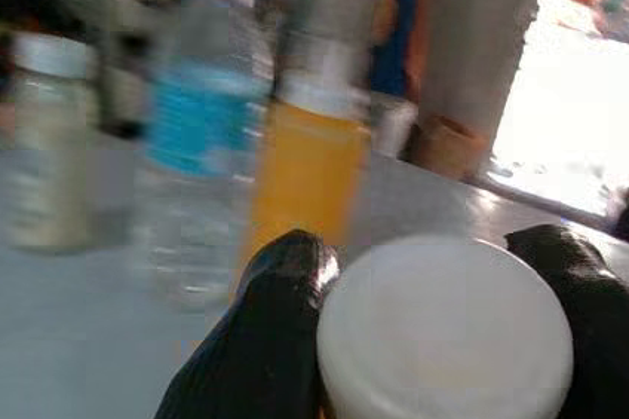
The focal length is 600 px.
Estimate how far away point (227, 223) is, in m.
0.343
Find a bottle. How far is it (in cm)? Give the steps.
Position in the image: (52, 101)
Endpoints: (51, 36), (51, 250)
Span in the image = 250 − 36 = 214 px
Physical span ≈ 12.9 cm
Distance from the camera = focal length × physical span / span in the image = 600 × 12.9 / 214 = 36.2 cm
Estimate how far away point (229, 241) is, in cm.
34.9
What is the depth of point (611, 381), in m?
0.060
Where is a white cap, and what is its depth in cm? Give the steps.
Position in the image: (445, 339)
Endpoints: (321, 369), (570, 369)
Span in the image = 570 − 321 = 249 px
Physical span ≈ 2.6 cm
Distance from the camera = focal length × physical span / span in the image = 600 × 2.6 / 249 = 6.3 cm
